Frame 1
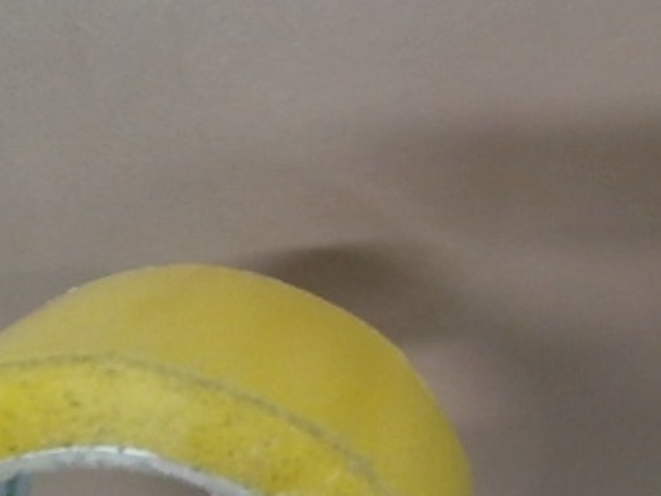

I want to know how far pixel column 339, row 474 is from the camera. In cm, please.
roughly 12.2 cm
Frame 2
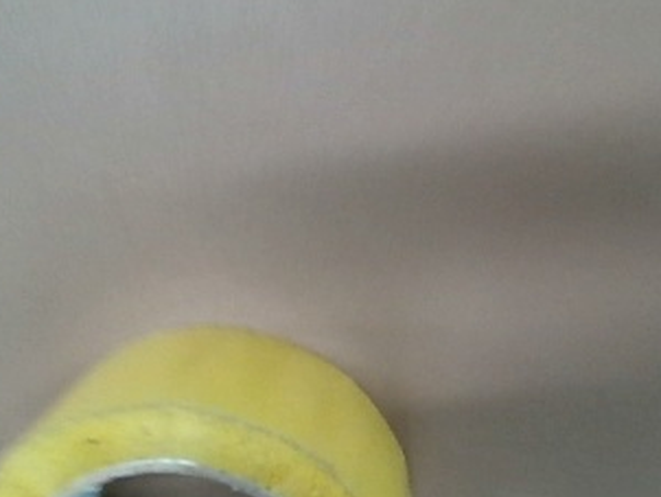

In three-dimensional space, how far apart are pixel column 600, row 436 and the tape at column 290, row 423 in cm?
roughly 9.5 cm
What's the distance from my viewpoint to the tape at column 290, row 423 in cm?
roughly 18.4 cm
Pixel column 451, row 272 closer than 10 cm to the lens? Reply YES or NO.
NO
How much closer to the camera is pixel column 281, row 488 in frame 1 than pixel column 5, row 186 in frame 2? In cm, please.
10.8 cm
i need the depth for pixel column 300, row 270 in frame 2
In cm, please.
roughly 22.7 cm
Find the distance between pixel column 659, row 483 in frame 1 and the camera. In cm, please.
roughly 23.2 cm
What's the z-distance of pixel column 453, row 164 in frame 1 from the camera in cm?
roughly 21.8 cm
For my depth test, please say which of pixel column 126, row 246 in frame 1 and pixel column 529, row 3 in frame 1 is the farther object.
pixel column 126, row 246 in frame 1
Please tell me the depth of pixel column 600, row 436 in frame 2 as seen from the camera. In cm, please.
roughly 22.8 cm
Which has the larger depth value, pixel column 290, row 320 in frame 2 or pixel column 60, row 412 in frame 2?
pixel column 290, row 320 in frame 2
